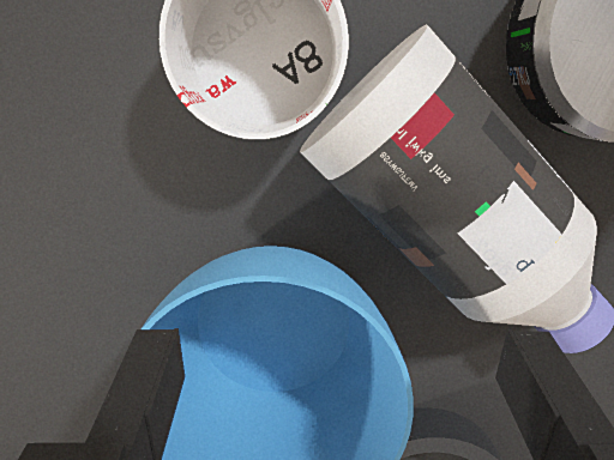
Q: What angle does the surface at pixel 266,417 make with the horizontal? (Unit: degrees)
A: 70
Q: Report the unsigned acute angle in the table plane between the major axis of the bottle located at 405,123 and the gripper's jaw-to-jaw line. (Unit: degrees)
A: 44
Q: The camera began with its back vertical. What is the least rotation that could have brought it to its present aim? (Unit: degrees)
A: 74
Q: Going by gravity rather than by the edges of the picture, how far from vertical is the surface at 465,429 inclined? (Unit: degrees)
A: 0
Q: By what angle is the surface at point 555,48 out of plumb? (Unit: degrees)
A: 88
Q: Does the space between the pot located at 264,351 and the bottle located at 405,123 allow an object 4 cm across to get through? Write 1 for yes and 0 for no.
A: 0
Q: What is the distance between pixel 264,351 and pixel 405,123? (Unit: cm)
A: 14
